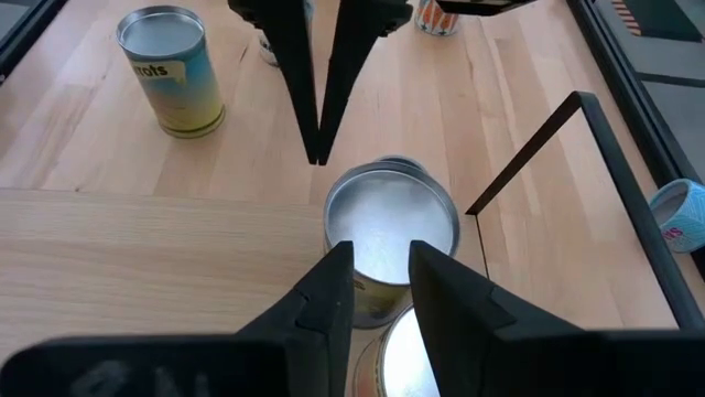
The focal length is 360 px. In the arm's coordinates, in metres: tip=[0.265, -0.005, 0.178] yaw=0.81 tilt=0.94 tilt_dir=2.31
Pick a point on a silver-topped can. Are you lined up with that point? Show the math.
Silver-topped can: at (392, 368)
Going straight down, the gripper lands at: (338, 358)
Gap right in the image ≈ 0.011 m
Gap up in the image ≈ -0.024 m
Image right, in the arm's axes = (cos(yaw), sin(yaw)) = (cos(0.81), sin(0.81)) = (0.689, 0.724)
Image up, in the arm's axes = (-sin(yaw), cos(yaw)) = (-0.724, 0.689)
Move = gap right × image right + gap up × image up = 0.011 × (0.689, 0.724) + (-0.024) × (-0.724, 0.689) = (0.025, -0.009) m
New position = tip + move = (0.265, -0.005) + (0.025, -0.009) = (0.290, -0.014) m
Distance to move = √(0.025² + (-0.009)²) = 0.027 m
Lined up (within 0.02 m)? 0.027 ≥ 0.02, so no
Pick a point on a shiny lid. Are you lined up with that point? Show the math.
Shiny lid: at (160, 31)
Going straight down, the gripper lands at: (338, 358)
Gap right in the image ≈ -0.162 m
Gap up in the image ≈ 0.231 m
Image right, in the arm's axes = (cos(yaw), sin(yaw)) = (cos(0.81), sin(0.81)) = (0.689, 0.724)
Image up, in the arm's axes = (-sin(yaw), cos(yaw)) = (-0.724, 0.689)
Move = gap right × image right + gap up × image up = -0.162 × (0.689, 0.724) + 0.231 × (-0.724, 0.689) = (-0.279, 0.042) m
New position = tip + move = (0.265, -0.005) + (-0.279, 0.042) = (-0.014, 0.037) m
Distance to move = √((-0.279)² + 0.042²) = 0.282 m
Lined up (within 0.02 m)? 0.282 ≥ 0.02, so no
